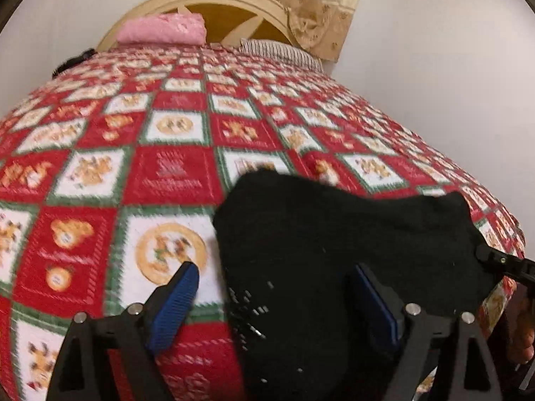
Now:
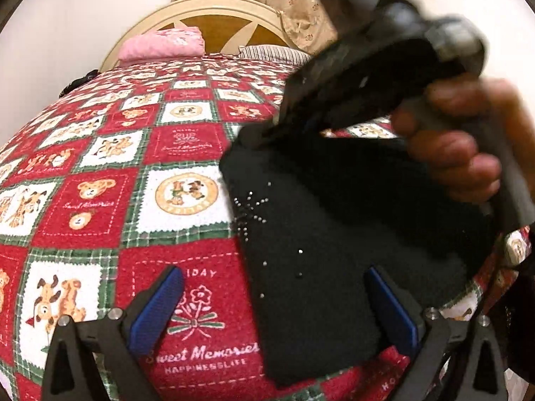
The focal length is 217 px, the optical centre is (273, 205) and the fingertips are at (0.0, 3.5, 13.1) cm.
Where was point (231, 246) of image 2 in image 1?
[225, 333]
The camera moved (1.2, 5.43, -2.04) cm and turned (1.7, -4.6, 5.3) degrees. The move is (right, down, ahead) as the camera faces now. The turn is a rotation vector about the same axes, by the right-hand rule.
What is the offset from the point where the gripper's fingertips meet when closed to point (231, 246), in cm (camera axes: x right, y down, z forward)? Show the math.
Same point in image 1: (225, 333)
Lens distortion: too large to triangulate
Depth ≈ 12.8 cm
Right of the camera = (x − centre x) × depth ÷ focal length = (231 − 273) × 12.8 ÷ 217 = -2.5 cm
Down from the camera = (y − centre y) × depth ÷ focal length = (246 − 205) × 12.8 ÷ 217 = 2.4 cm
Offset = (right, down, depth) − fingertips = (-2.5, 2.4, 12.8) − (0.0, 3.5, 13.1) = (-2.5, -1.1, -0.3) cm
Between the fingers? maybe
